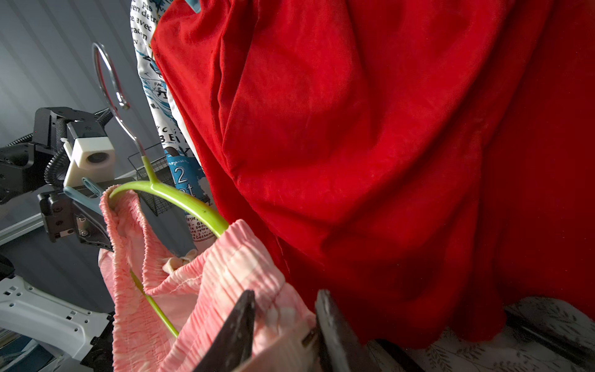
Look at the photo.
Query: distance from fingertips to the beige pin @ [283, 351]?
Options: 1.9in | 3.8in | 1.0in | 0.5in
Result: 1.0in
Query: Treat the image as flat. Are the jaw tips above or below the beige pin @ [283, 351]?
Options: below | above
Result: above
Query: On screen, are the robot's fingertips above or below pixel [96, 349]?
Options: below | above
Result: above
